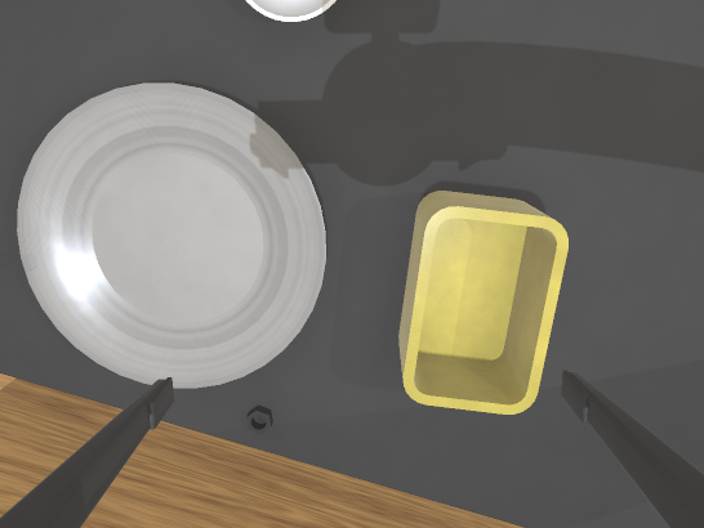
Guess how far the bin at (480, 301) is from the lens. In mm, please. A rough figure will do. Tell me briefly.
It's roughly 477 mm from the lens.

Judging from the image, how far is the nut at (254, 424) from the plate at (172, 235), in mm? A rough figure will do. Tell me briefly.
It comes to 169 mm.

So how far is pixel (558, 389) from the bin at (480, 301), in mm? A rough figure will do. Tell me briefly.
Close to 100 mm.

